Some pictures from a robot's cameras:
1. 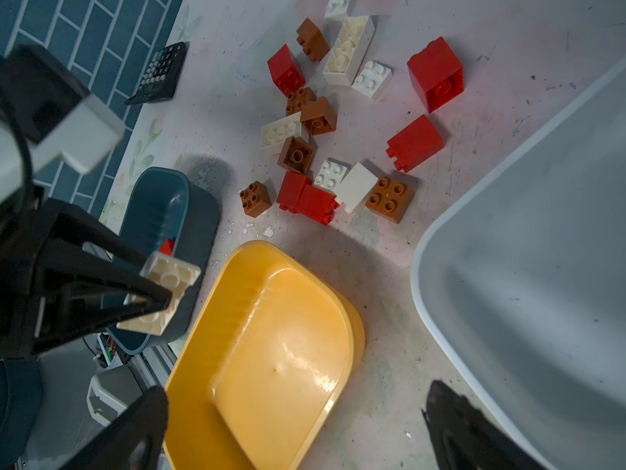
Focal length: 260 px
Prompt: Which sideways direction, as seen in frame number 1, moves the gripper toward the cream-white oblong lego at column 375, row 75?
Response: right

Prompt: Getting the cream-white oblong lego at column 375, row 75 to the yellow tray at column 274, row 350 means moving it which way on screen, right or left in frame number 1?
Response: left

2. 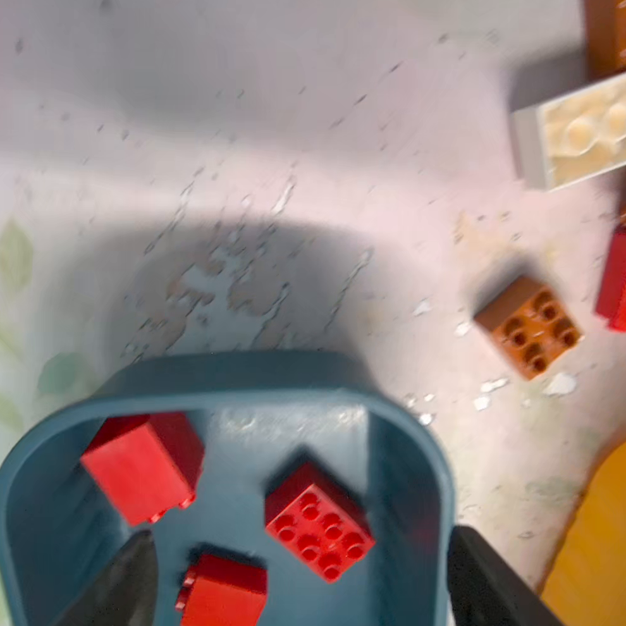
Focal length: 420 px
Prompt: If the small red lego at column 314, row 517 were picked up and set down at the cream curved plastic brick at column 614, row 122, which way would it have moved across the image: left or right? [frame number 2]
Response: right

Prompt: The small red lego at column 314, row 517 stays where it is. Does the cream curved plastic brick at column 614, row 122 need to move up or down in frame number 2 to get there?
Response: down

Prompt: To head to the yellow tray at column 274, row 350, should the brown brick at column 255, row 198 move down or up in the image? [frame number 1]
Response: down

